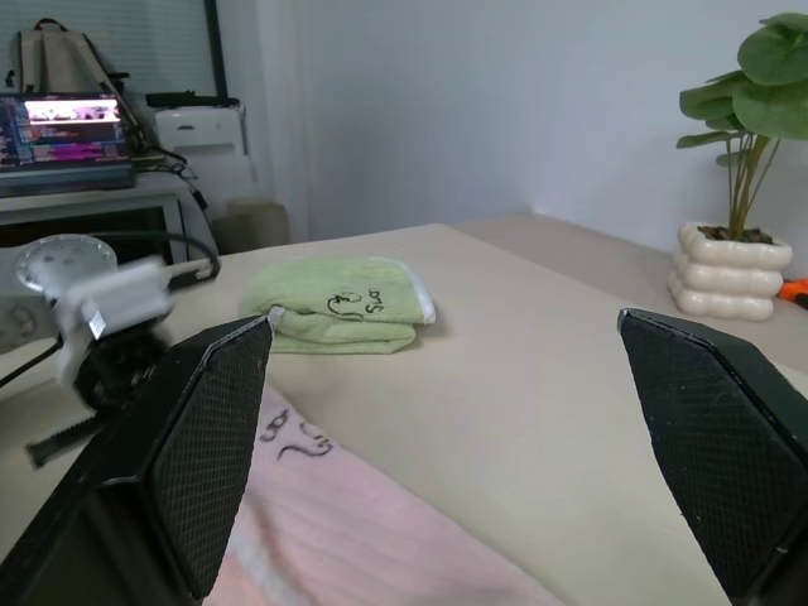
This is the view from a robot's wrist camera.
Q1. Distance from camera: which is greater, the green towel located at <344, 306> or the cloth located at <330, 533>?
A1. the green towel

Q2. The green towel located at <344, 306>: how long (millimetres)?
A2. 168 mm

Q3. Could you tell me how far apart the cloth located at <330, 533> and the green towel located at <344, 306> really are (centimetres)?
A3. 21.4 cm

